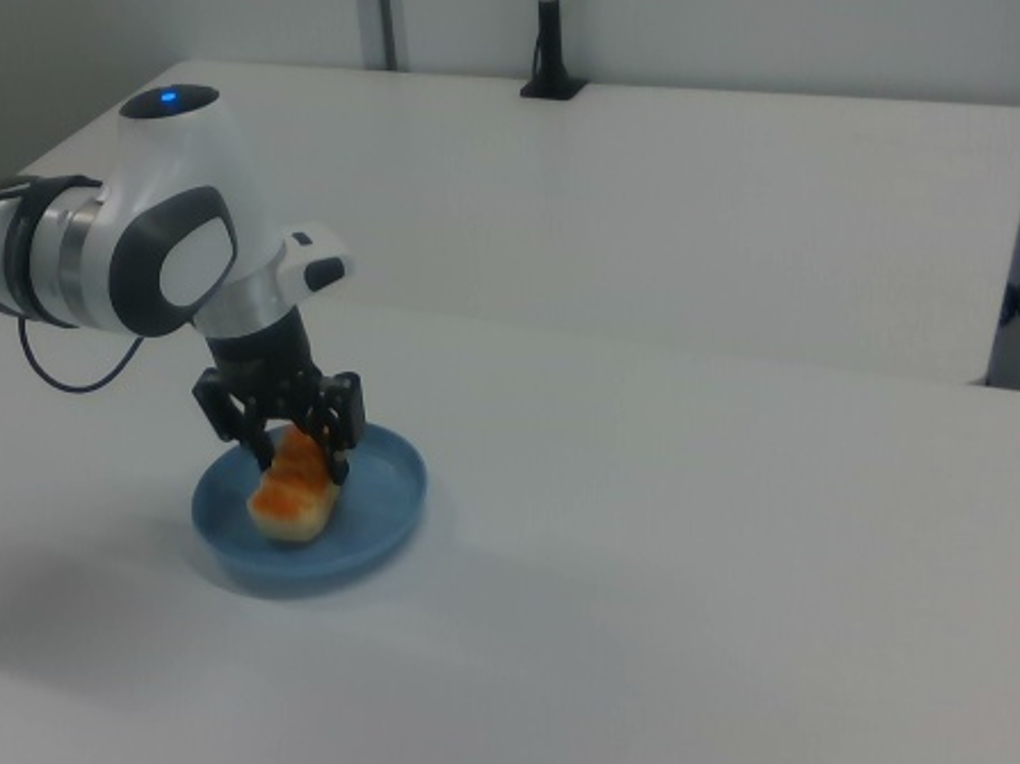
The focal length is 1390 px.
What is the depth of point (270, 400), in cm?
108.9
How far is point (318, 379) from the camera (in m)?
1.070
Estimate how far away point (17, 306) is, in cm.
95.5
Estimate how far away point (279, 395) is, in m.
1.073
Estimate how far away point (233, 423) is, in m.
1.140
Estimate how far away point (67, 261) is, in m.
0.898
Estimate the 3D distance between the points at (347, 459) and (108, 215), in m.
0.325
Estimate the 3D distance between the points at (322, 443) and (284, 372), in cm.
8.3
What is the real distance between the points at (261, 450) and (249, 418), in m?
0.044
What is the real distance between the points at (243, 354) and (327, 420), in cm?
11.4
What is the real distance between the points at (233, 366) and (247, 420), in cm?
7.9
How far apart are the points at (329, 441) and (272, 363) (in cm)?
9.4
